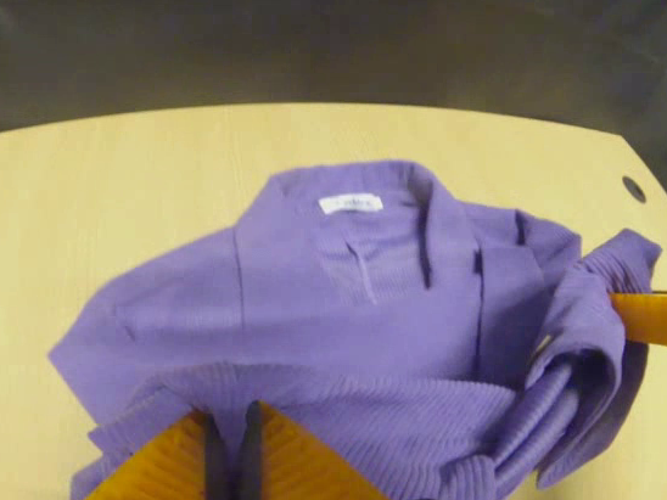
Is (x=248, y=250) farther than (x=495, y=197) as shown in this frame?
No

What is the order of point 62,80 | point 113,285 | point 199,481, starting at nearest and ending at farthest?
point 199,481 < point 113,285 < point 62,80

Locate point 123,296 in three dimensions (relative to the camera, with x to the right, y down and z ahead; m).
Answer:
(-0.146, 0.038, 0.244)

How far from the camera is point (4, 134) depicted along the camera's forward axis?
341mm

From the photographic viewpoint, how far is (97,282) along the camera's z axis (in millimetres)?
264

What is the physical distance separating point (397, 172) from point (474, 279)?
4.87 inches

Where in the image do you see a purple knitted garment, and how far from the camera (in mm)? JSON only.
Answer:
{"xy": [354, 287], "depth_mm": 286}

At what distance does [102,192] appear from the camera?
317mm

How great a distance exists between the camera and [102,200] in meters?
0.313

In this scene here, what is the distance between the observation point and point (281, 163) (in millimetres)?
378

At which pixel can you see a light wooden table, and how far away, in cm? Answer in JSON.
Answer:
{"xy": [1, 312], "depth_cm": 22.4}

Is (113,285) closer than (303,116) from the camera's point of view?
Yes

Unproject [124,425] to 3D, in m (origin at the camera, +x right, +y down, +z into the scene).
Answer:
(-0.081, 0.085, 0.129)

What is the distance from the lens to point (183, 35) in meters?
0.313

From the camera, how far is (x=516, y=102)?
0.474 meters

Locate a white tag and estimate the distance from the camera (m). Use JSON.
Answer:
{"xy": [351, 203], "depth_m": 0.321}

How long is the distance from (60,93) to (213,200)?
250 millimetres

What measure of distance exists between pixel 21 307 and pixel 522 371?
392 millimetres

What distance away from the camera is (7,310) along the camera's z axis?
0.744 feet

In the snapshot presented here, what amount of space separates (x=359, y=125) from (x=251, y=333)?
30.2 centimetres
